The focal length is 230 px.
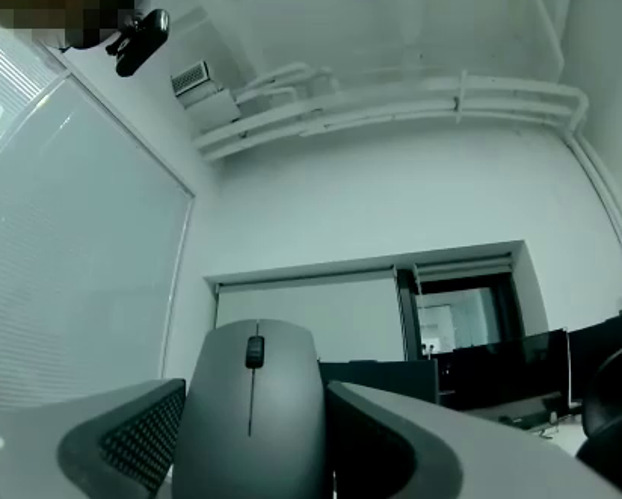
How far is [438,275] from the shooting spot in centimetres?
141.9

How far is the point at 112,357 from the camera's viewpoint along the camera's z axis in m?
0.737

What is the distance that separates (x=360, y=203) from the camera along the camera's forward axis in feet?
5.105

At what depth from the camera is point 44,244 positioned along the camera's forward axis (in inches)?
20.30

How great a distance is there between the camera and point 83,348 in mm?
607

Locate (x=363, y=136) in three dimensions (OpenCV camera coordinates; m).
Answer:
(0.454, -0.929, 1.861)

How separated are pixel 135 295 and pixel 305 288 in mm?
1046

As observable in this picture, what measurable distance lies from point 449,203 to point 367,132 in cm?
90.5

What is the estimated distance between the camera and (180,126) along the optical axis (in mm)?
1473

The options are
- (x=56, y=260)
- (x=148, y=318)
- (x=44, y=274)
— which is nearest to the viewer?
(x=44, y=274)

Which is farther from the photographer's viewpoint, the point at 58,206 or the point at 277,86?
the point at 277,86

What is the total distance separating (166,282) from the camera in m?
1.201

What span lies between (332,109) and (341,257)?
43.42 inches

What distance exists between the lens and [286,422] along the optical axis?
0.069 m

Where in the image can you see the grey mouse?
(249, 437)

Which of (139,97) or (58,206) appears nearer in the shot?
(58,206)

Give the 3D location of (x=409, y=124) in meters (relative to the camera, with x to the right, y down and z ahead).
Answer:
(0.859, -1.042, 1.832)

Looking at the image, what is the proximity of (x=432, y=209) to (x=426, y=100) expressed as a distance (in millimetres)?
803
